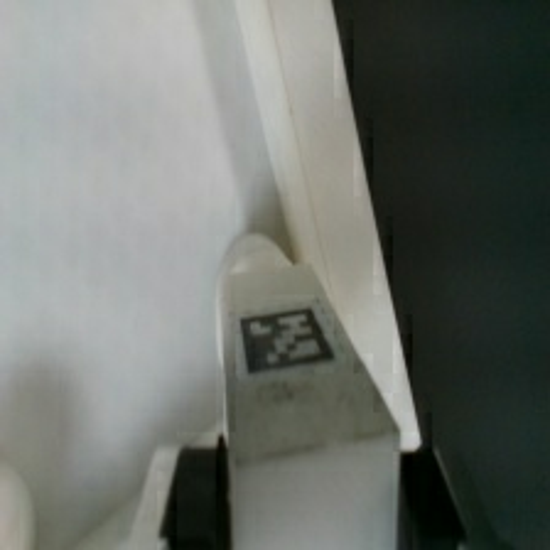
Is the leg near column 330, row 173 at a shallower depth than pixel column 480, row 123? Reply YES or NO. YES.
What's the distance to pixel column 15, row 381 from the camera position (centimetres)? That's 14.8 cm.
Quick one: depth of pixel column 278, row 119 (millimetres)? About 131 mm from the camera.
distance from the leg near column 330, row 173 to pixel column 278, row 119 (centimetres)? They're about 2.1 cm apart.
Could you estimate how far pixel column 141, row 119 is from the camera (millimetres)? I'd say 148 mm.
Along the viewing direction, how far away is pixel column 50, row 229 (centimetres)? I'd estimate 14.6 cm.
